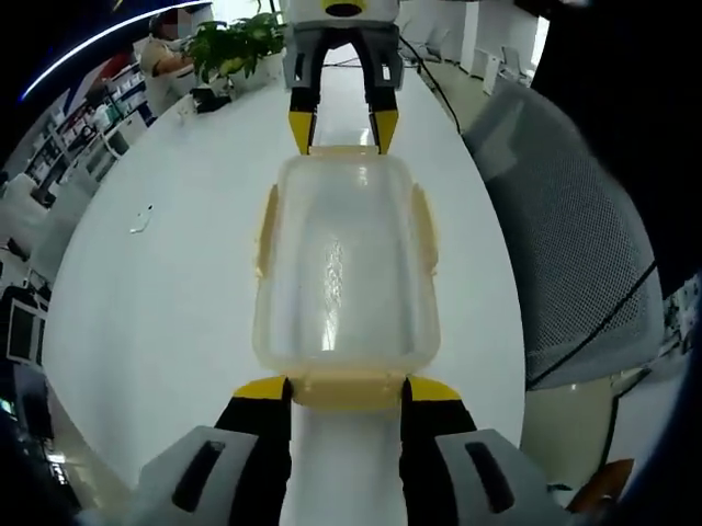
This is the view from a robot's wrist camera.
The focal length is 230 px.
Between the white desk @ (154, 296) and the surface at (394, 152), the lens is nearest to the white desk @ (154, 296).
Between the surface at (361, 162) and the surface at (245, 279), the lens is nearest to the surface at (361, 162).
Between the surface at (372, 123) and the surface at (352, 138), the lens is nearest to the surface at (372, 123).
